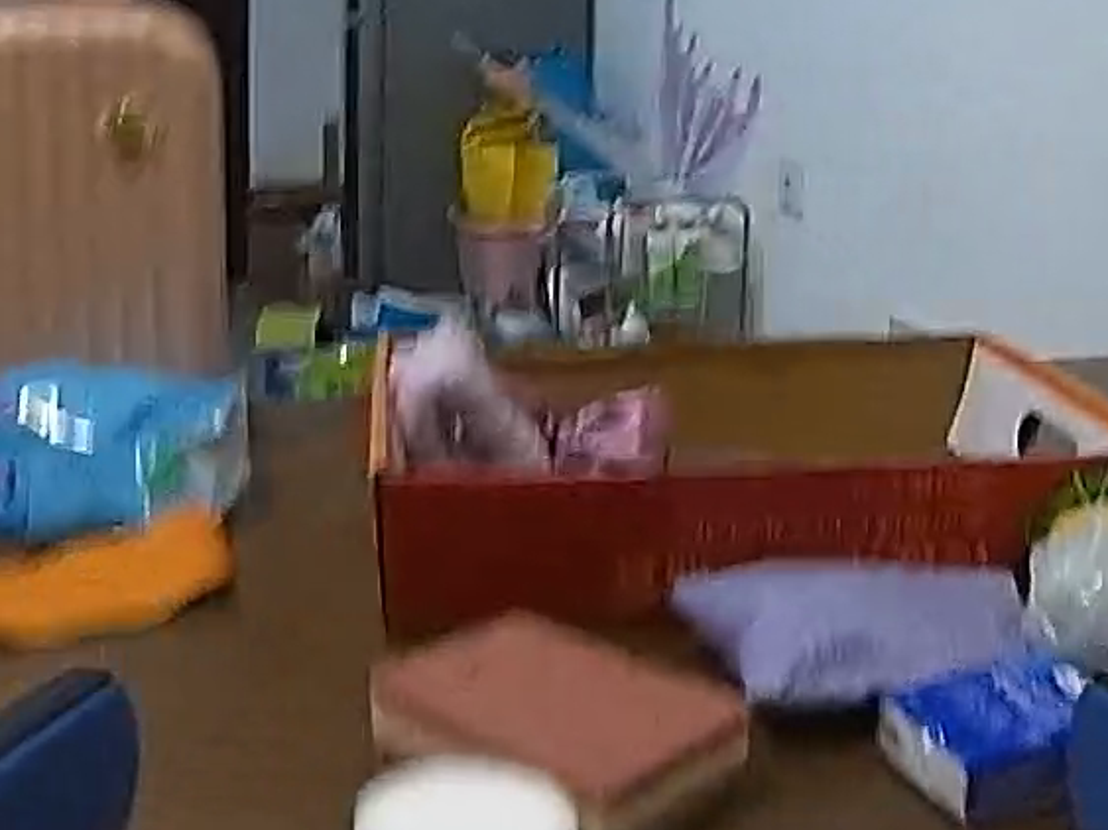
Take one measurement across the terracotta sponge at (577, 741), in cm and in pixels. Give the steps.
Physical span: about 11.4 cm
Edge pixels: (377, 667), (717, 793)
Span in pixels = sqrt((717 - 377)^2 + (793 - 667)^2) = 363 px
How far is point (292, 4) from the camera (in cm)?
488.9
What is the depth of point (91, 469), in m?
0.634
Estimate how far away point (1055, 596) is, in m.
0.483
